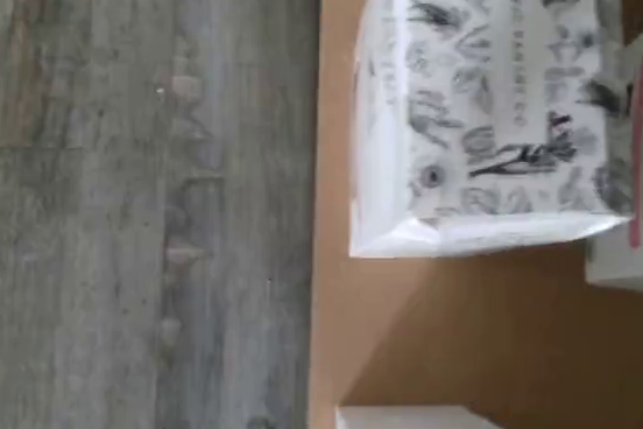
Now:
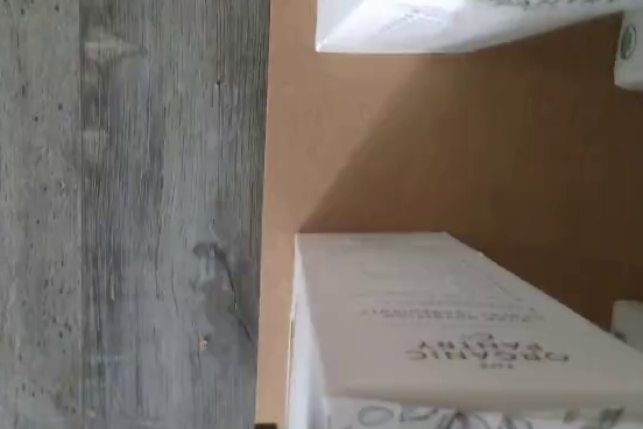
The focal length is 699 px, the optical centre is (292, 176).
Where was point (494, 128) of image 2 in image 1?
[494, 317]
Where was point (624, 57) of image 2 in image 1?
[591, 261]
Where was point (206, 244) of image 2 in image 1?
[259, 420]
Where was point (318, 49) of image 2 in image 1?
[352, 255]
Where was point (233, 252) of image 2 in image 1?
[282, 426]
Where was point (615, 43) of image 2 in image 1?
[584, 251]
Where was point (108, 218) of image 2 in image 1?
[178, 395]
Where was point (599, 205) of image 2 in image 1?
[586, 381]
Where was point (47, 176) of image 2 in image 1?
[130, 359]
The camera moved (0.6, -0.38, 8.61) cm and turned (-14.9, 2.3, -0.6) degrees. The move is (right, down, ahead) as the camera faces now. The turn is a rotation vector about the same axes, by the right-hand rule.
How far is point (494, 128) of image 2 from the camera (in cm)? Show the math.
Same point in image 1: (494, 317)
Lens distortion: small
Corrected for the turn = (494, 317) rotated by (14.9, -2.3, 0.6) degrees = (460, 135)
Disparity in x = 460 - 494 = -34 px
Pixels from centre = 460 - 292 = 168 px
Depth = (focal length * move right - pixels from centre * move ahead) / disparity = (699 * 0.6 - 168 * 8.61) / (-34) = (419.4 - 1446.48) / (-34) = -1027.08 / (-34) = 30.2 cm
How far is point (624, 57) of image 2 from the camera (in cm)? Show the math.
Same point in image 1: (591, 261)
Lens distortion: small
Corrected for the turn = (591, 261) rotated by (14.9, -2.3, 0.6) degrees = (559, 81)
Disparity in x = 559 - 624 = -65 px
Pixels from centre = 559 - 292 = 267 px
Depth = (focal length * move right - pixels from centre * move ahead) / disparity = (699 * 0.6 - 267 * 8.61) / (-65) = (419.4 - 2298.87) / (-65) = -1879.47 / (-65) = 28.9 cm
